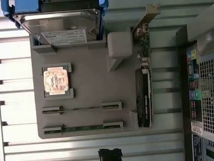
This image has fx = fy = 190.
please estimate depth for the hard drive @ x=59, y=23
I need it in cm. No need to be exact. Don't use digits. twenty-four centimetres
What is the depth value of the surface at x=117, y=64, in cm? No need to be exact. Don't use digits. twenty-nine centimetres
what depth is the surface at x=126, y=135 at
I need it in cm. No need to be exact. Don't use digits. thirty-seven centimetres
In this photo, does the grey tray @ x=89, y=75 lie less than 50 centimetres from the point the shot was taken from? Yes or no? yes
Distance of the square processor @ x=56, y=80 from the lens, in cm? No need to be exact. Don't use digits. thirty-four centimetres
What's the spatial distance between the hard drive @ x=59, y=23 and the grey tray @ x=89, y=75, in cm? No need to be exact. Don't use digits. thirteen centimetres
how far away is the slatted tabletop @ x=25, y=148 from the square processor @ x=56, y=80
I need it in cm. No need to be exact. Don't use digits. fifteen centimetres
